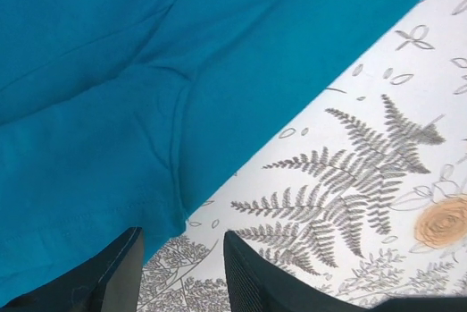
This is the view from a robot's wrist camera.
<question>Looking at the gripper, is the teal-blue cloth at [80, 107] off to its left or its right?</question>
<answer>left</answer>
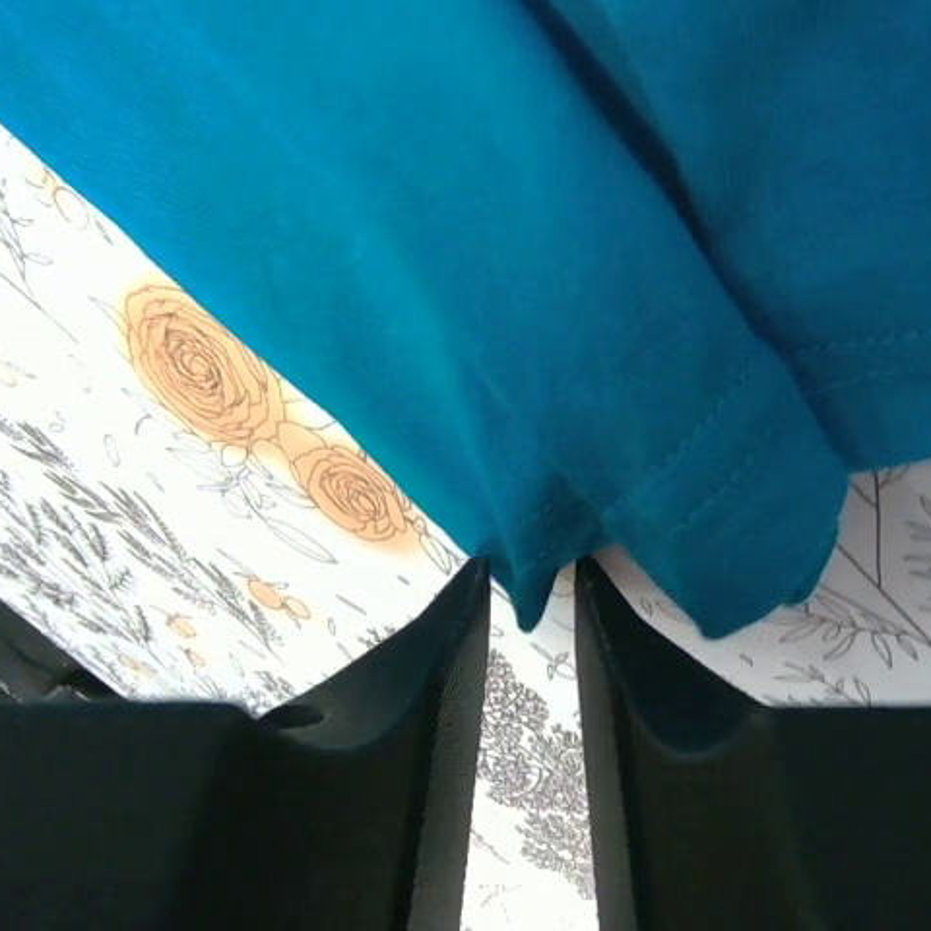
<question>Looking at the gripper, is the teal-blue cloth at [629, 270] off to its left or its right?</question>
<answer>right</answer>
